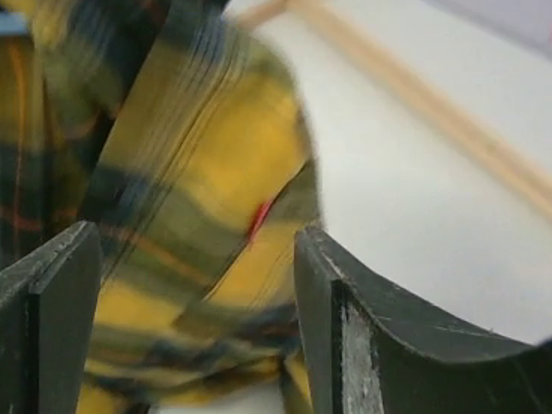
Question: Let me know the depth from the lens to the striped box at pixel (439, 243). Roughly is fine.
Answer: I don't see the striped box anywhere in the frame.

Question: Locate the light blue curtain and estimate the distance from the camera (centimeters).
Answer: The camera can't see the light blue curtain from here.

